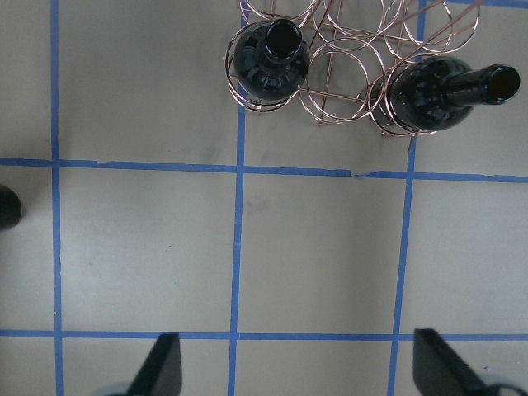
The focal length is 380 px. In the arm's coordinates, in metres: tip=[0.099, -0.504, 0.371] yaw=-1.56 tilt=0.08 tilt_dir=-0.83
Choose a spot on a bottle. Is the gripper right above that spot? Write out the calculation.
Bottle: pixel (270, 40)
Going straight down, the gripper lands at: (258, 225)
Error right in the picture: about 0.002 m
Error up in the picture: about 0.159 m
Picture right, in the arm's axes = (cos(yaw), sin(yaw)) = (cos(-1.56), sin(-1.56)) = (0.011, -1.000)
Picture up, in the arm's axes = (-sin(yaw), cos(yaw)) = (1.000, 0.011)
Move = error right * picture right + error up * picture up = 0.002 * (0.011, -1.000) + 0.159 * (1.000, 0.011) = (0.159, 0.000) m
New position = tip + move = (0.099, -0.504) + (0.159, 0.000) = (0.258, -0.504) m
Distance to move = sqrt(0.159^2 + 0.000^2) = 0.159 m
Lined up (within 0.02 m)? 0.159 >= 0.02, so no
